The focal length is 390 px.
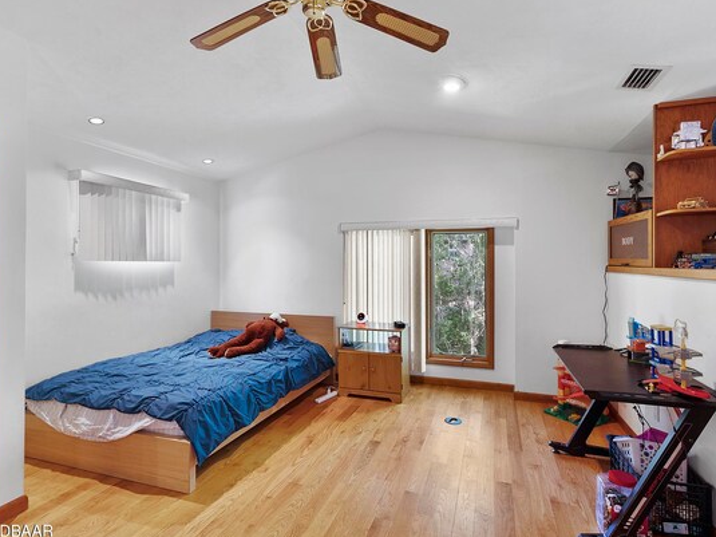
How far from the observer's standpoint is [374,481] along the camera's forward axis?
2482 mm

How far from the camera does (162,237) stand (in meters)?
4.28

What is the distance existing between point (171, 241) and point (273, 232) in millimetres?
1119

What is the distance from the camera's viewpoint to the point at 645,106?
8.82 ft

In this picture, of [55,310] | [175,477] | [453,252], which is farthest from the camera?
[453,252]

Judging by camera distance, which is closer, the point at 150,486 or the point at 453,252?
the point at 150,486

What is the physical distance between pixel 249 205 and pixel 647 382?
4.42 metres

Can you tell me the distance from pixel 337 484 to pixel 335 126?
325 cm

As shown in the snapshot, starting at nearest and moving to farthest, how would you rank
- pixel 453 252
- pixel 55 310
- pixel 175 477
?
1. pixel 175 477
2. pixel 55 310
3. pixel 453 252

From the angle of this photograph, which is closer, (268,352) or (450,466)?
(450,466)

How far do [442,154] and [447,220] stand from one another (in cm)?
71

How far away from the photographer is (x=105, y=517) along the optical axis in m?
2.17

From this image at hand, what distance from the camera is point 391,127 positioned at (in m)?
4.26

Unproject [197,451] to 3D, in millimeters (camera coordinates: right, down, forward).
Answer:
(-961, 1104, 2407)

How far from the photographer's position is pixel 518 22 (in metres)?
1.93

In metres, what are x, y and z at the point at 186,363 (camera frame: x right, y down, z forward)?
(-1.50, 0.84, 3.54)

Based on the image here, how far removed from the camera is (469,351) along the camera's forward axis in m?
4.28

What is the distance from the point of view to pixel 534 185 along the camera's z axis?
3.86 m

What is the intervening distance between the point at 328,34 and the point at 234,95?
1.88 metres

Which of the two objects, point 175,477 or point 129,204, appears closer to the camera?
point 175,477

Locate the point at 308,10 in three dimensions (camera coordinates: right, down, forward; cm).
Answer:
(-17, -92, 142)

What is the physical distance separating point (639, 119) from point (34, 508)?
4659 millimetres

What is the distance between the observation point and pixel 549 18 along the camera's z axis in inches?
73.0
